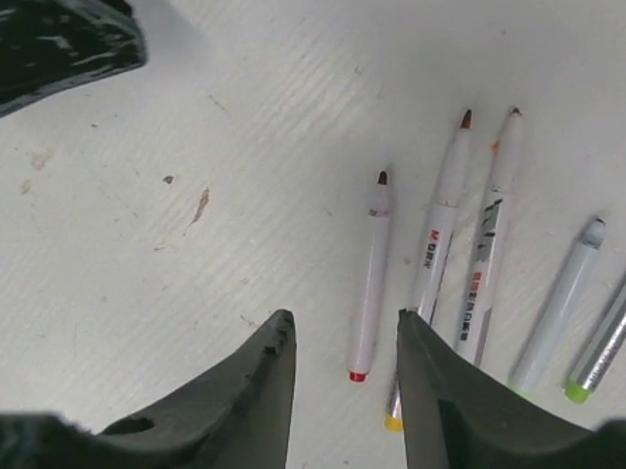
Operator: Sideways distance, fingertips to the light green cap at (574, 393)? Use mm.
Robot: right 93 mm
Operator: Ignoring left-right and up-down, how far ahead of the fingers along the gripper's axis is the light green cap at (574, 393)? Use mm.
Robot: 19 mm
